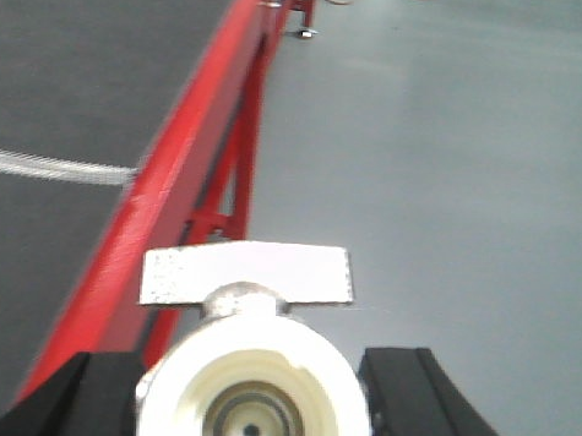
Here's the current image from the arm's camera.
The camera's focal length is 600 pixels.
- Is point (192, 387) nearer than 0.07 meters to the camera or not? Reply YES or NO.
= NO
- How far do you reckon point (418, 164) is from point (468, 65)? Report lengths in m. Leave out the unit.
= 0.75
- Depth reading at point (110, 377)? Report lengths in m. Leave out the unit.
= 0.11
- I'm trying to tell which is farther from the camera, point (468, 65) or point (563, 383).
= point (468, 65)
- Quick one: depth of point (418, 164)? Report lengths in m. Leave out the unit.
= 2.01
- what depth is point (559, 116) at
Report lengths in m. Leave out the unit.
= 2.31
- From the camera, how far is point (464, 281)? Report lengths in m. Leave out the unit.
= 1.66
- Give an estimate of the distance between point (192, 387) and point (464, 281). Report lengths in m. Leave out the unit.
= 1.63
